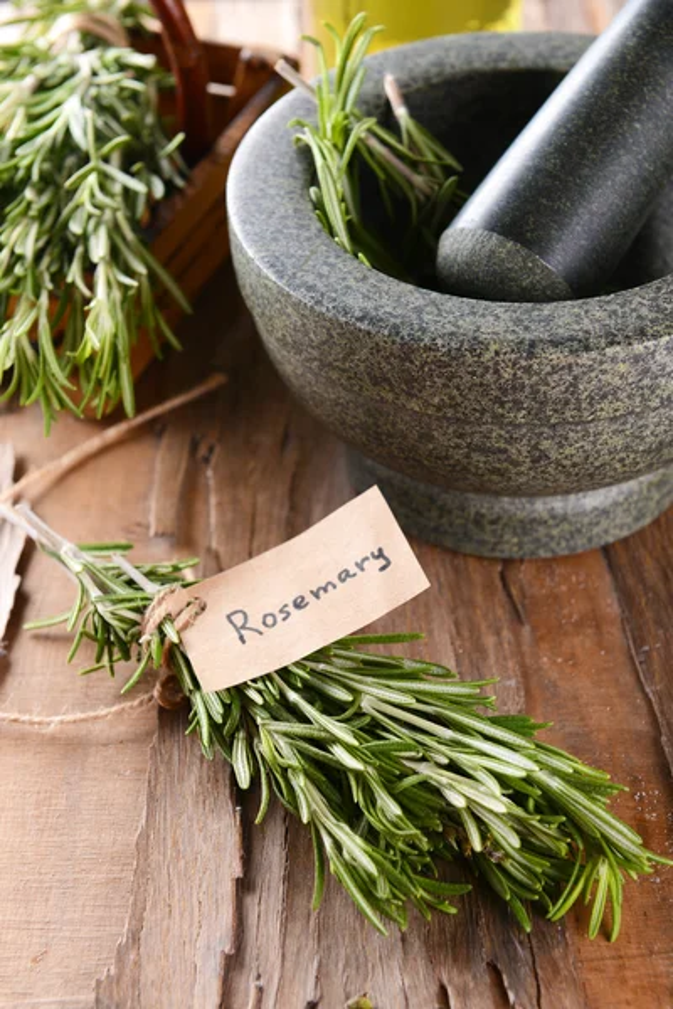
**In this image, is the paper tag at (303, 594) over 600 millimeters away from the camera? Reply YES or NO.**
NO

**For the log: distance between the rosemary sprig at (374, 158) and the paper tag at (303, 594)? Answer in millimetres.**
Approximately 131 millimeters

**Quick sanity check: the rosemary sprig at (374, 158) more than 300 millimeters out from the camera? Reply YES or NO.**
YES

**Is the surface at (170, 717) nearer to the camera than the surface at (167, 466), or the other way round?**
The surface at (170, 717)

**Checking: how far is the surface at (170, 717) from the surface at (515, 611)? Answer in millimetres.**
Approximately 100 millimeters

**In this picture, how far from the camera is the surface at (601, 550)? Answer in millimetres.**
Approximately 482 millimeters

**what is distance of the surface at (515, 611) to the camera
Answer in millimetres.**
Approximately 465 millimeters

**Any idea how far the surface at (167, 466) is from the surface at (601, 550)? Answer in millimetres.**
Approximately 131 millimeters

